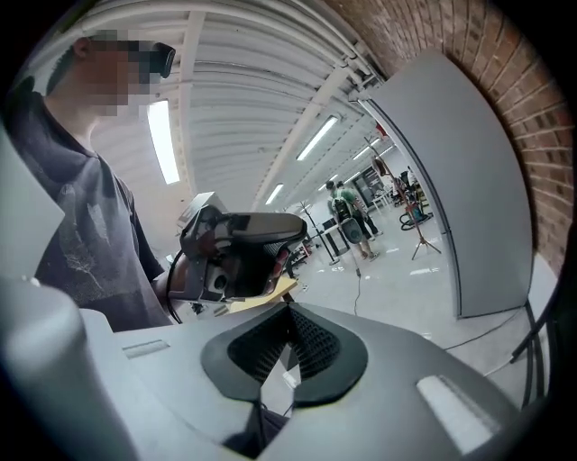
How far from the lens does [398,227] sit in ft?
8.488

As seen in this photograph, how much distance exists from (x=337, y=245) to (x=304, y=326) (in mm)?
3697

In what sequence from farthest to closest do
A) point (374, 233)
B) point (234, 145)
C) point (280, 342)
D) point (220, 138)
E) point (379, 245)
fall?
1. point (374, 233)
2. point (379, 245)
3. point (234, 145)
4. point (220, 138)
5. point (280, 342)

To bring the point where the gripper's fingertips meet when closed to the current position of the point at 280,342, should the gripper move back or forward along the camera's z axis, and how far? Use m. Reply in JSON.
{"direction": "back", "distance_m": 0.019}

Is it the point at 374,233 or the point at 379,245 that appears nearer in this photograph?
the point at 379,245

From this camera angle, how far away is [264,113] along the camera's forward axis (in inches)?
61.75

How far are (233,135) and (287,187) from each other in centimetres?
229.5

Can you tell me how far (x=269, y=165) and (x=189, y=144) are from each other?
177.4 centimetres

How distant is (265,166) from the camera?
273.1cm

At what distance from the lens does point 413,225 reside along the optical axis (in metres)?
2.139

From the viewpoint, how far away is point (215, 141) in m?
1.616

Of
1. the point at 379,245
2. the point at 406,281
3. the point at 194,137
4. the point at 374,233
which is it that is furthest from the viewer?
the point at 374,233

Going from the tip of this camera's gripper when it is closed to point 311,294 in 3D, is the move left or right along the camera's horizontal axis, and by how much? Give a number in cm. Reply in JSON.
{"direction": "right", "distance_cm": 39.7}

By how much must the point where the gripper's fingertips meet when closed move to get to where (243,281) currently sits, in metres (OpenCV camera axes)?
(-0.038, -0.005, 0.024)

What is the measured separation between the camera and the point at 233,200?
3.268 metres

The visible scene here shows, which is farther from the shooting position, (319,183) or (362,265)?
(319,183)

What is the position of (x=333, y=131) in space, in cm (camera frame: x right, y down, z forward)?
(100.7, -229.5, 254.1)

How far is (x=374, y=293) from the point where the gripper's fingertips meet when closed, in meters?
1.660

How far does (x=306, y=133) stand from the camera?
2.210m

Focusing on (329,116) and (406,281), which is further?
(329,116)

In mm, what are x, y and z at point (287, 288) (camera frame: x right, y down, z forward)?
(-6, 391, 944)

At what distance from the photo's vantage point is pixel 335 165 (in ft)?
11.977

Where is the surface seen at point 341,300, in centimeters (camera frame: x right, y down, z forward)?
(67.2, 83.3, 156.0)

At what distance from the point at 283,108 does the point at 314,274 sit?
10.510 ft

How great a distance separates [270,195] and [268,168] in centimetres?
91.0

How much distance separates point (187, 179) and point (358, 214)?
2784 mm

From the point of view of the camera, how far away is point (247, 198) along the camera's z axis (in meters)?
3.550
